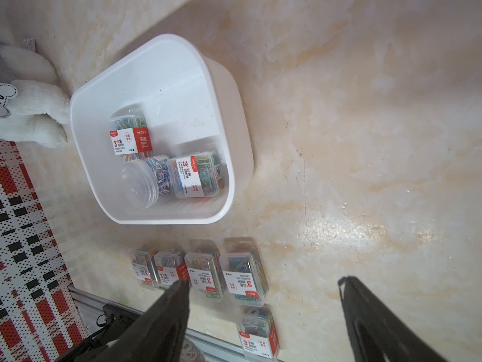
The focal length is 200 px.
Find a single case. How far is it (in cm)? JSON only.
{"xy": [259, 331], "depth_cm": 28.1}
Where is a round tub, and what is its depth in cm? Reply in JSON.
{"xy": [142, 183], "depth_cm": 25.5}
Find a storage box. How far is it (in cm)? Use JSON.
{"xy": [172, 79], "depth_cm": 25.4}
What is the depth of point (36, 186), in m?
0.552
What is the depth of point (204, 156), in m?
0.247
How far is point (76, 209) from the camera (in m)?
0.478
